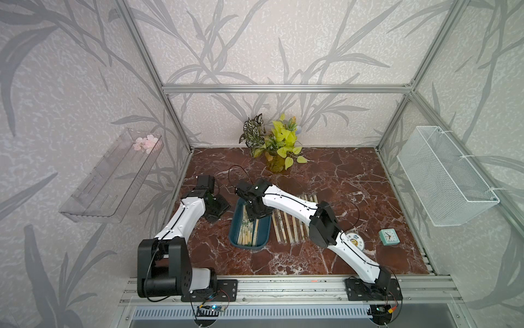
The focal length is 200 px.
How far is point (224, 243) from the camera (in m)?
0.868
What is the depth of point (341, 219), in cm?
93.7
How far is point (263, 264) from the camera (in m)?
0.816
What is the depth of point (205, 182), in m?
0.711
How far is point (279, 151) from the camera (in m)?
0.898
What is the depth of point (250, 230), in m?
0.887
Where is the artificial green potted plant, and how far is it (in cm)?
(278, 146), 92.9 cm
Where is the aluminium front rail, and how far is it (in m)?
(326, 291), 0.762 m
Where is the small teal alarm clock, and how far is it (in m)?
(389, 236), 0.862 m
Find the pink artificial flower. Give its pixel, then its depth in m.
(151, 144), 0.770 m
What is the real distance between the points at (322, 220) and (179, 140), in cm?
93.7
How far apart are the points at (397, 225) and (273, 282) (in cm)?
61.2
